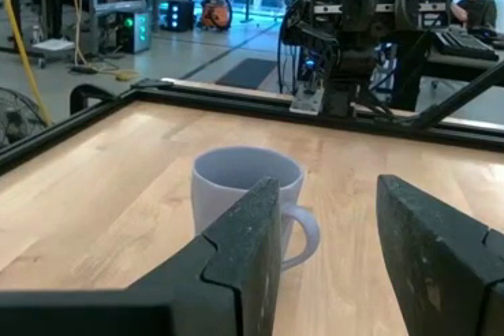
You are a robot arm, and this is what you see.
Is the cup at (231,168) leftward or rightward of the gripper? Left.
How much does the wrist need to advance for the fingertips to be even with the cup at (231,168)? Approximately 0.249 metres.
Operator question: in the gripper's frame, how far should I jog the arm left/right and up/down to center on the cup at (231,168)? Left 0.058 metres; down 0.122 metres.
